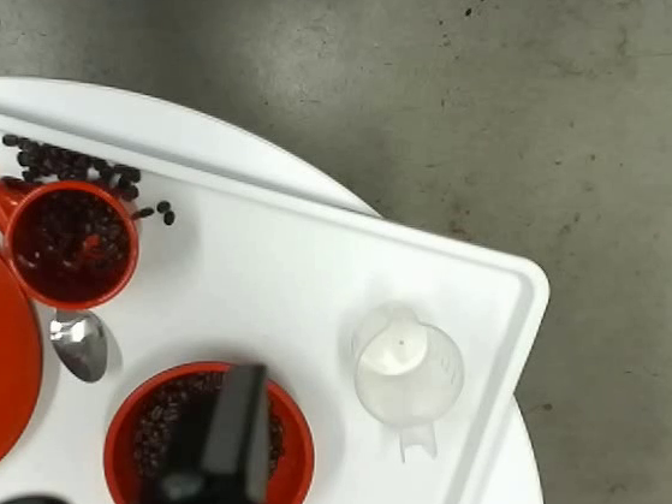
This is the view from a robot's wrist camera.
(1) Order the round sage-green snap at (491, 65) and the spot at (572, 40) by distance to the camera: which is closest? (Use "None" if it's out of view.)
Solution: None
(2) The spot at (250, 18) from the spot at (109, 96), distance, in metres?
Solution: It's about 0.805 m.
